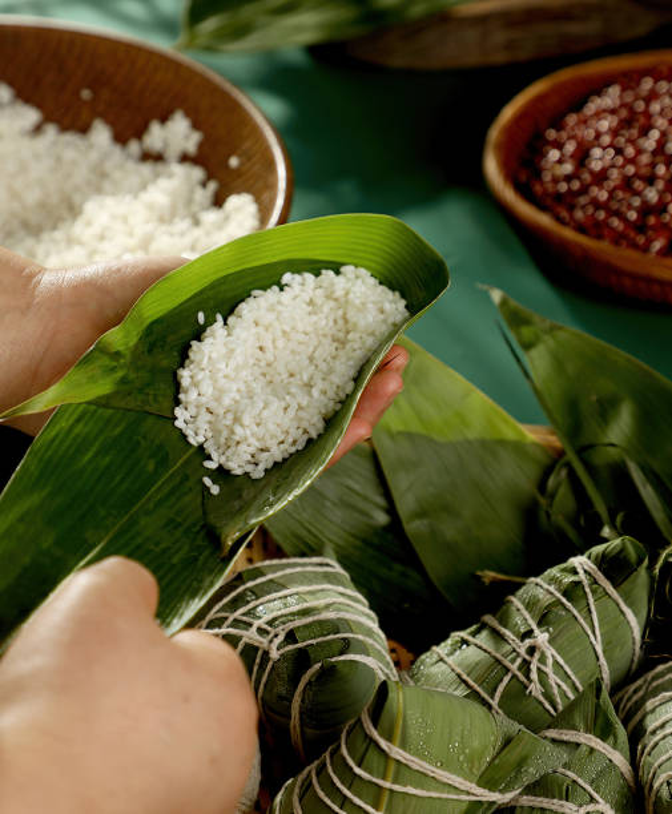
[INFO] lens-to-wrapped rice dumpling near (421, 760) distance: 384 millimeters
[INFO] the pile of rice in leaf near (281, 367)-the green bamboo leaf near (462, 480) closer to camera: the pile of rice in leaf
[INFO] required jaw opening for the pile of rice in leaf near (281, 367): 45 millimeters
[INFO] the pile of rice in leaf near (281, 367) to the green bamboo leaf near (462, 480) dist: 108 millimeters
